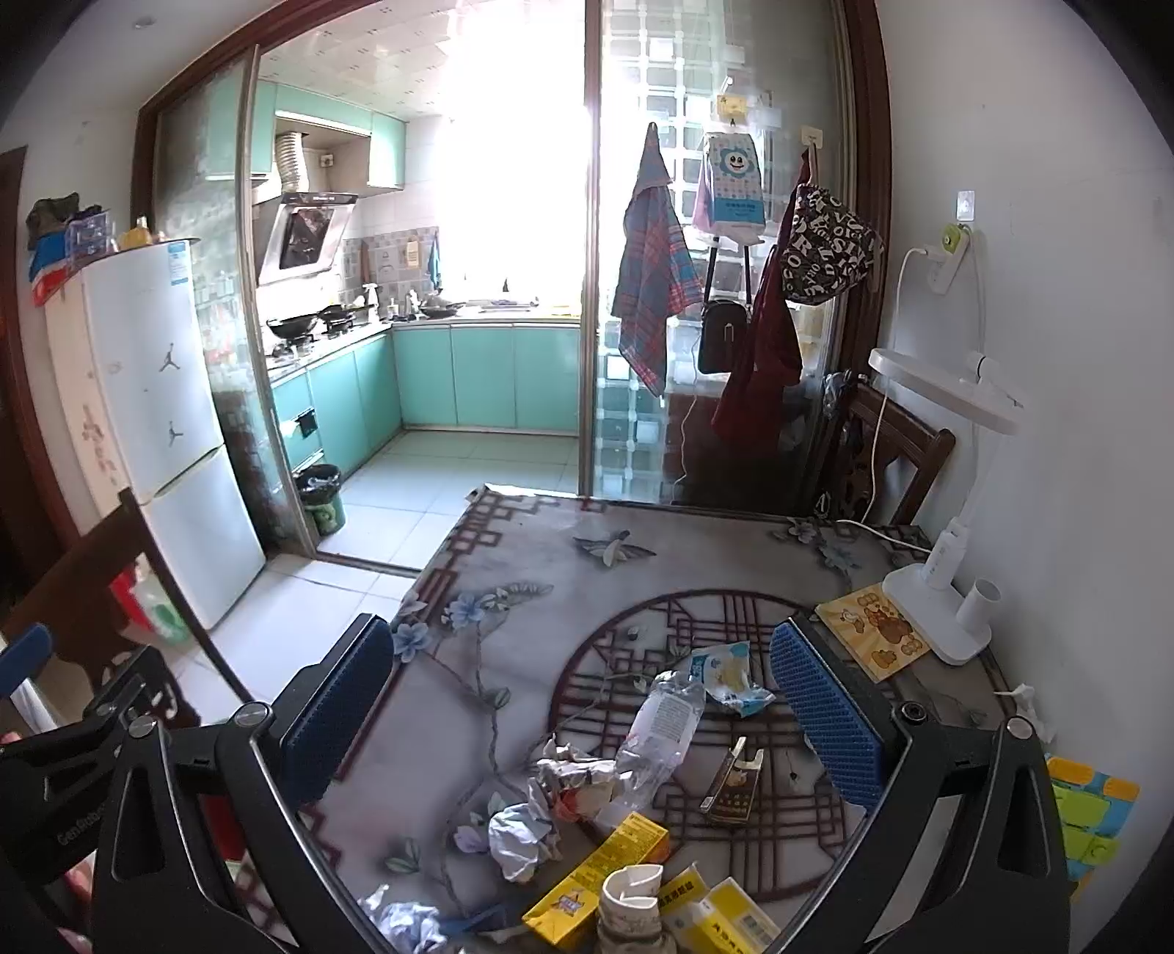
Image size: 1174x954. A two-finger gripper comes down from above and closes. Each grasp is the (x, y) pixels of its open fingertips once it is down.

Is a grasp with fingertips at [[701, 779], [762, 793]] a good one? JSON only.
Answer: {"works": true}

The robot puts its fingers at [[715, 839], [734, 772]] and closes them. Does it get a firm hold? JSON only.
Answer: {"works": false, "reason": "finger_hits_object"}

